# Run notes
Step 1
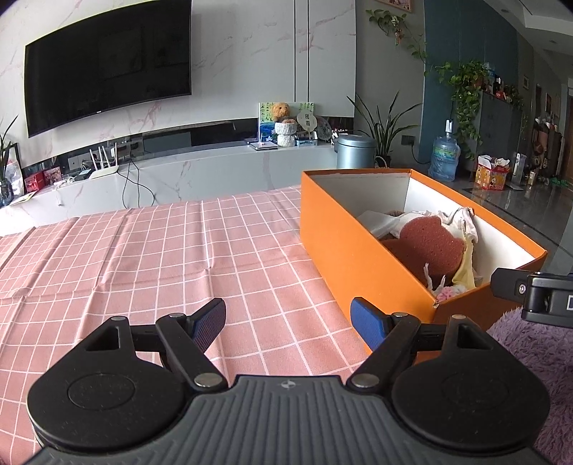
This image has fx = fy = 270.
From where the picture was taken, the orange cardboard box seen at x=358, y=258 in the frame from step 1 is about 0.24 m away.
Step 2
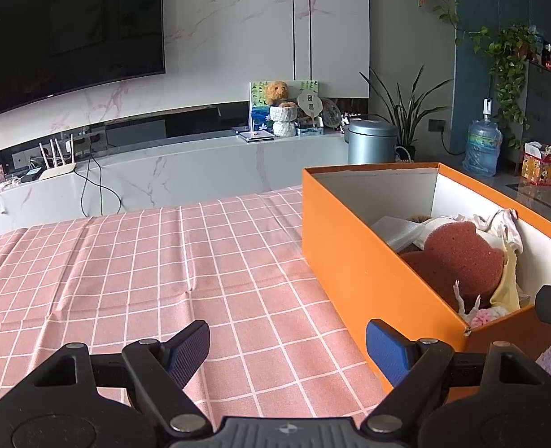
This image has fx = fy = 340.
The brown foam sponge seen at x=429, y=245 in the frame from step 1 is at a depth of 0.24 m.
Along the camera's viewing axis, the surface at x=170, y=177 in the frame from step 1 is 1.40 m out.
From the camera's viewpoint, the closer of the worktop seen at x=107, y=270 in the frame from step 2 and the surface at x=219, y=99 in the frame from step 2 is the worktop seen at x=107, y=270 in the frame from step 2.
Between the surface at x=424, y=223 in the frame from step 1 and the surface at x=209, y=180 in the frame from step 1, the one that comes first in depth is the surface at x=424, y=223 in the frame from step 1.
